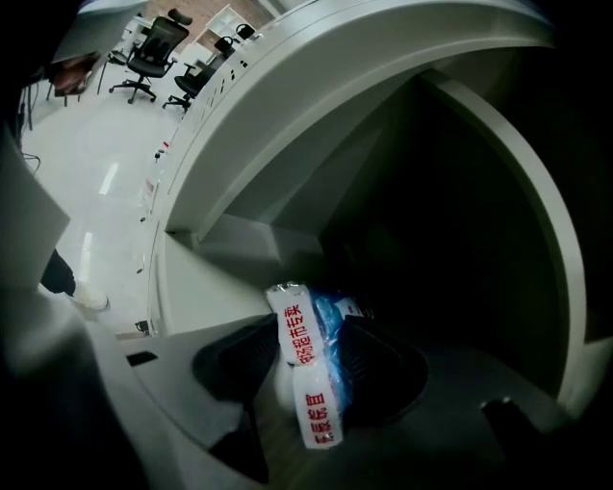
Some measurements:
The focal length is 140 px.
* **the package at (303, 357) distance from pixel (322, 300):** 0.046 m.
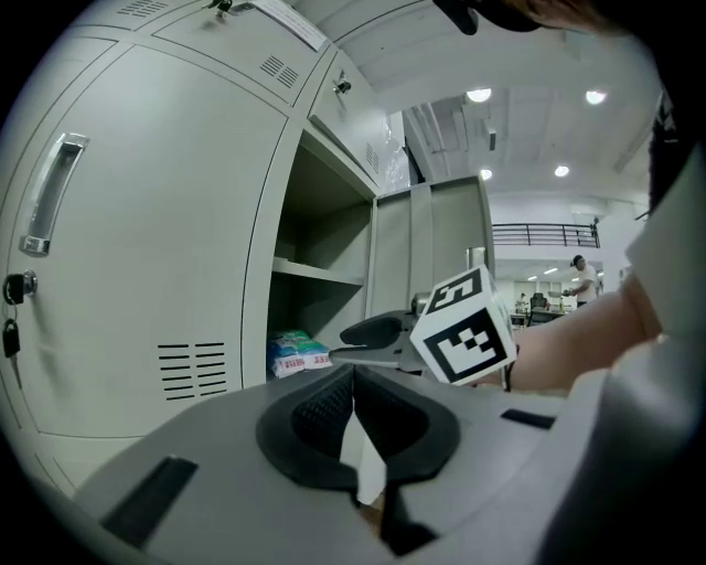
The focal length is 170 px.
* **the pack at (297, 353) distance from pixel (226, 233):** 0.249 m.
